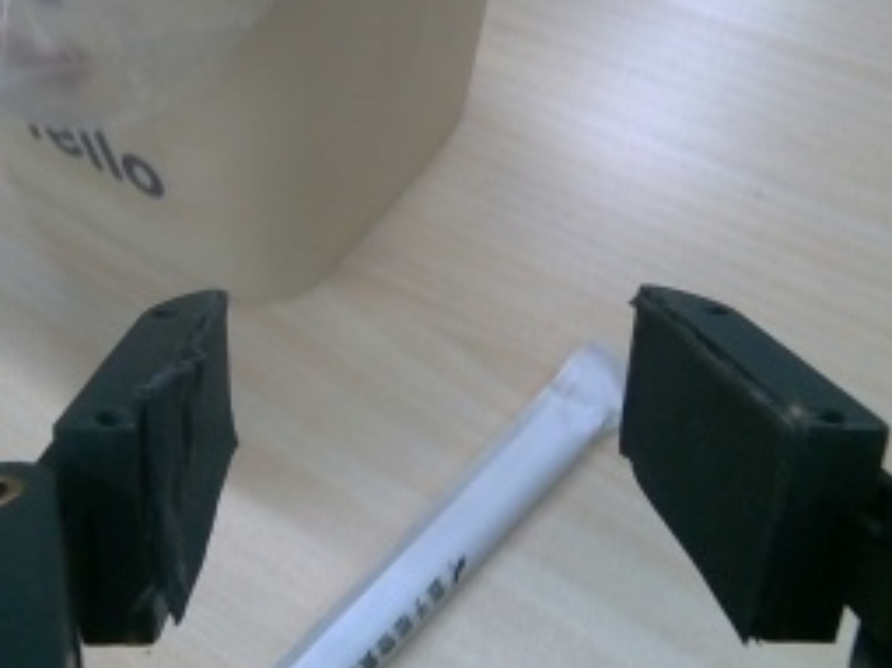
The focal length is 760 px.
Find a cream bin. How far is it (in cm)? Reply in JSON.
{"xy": [320, 92], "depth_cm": 19.0}
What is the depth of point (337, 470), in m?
0.214
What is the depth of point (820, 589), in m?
0.070
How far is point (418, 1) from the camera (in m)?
0.210
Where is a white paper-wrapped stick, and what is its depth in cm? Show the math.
Pixel: (442, 557)
Edge pixels: (421, 526), (469, 572)
Apparent size = √((469 - 421)² + (572 - 526)²) = 66 px
Actual size ≈ 1.6 cm
Distance = focal length · actual size / apparent size = 760 · 1.6 / 66 = 18.4 cm
